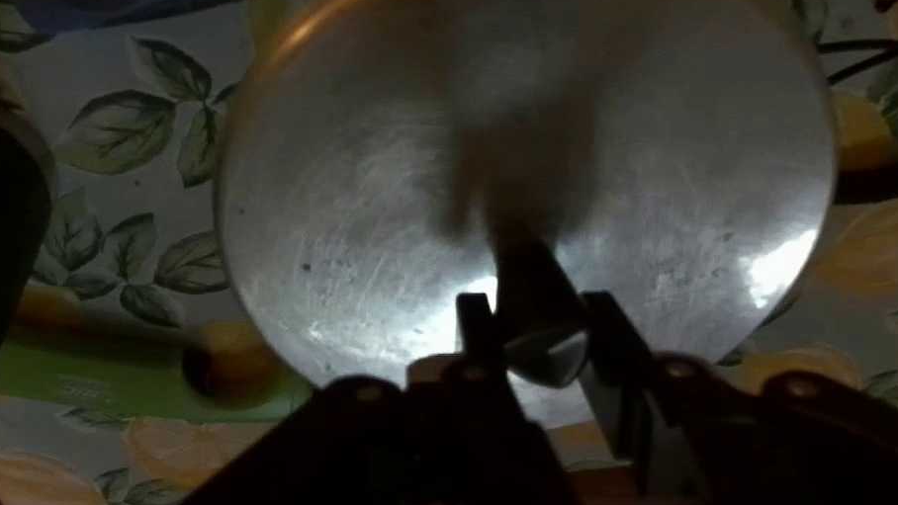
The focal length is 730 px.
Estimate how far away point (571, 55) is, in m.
0.15
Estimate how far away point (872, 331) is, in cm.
40.7
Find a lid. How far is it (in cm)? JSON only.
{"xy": [547, 75], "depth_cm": 14.9}
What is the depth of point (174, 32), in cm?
27.1
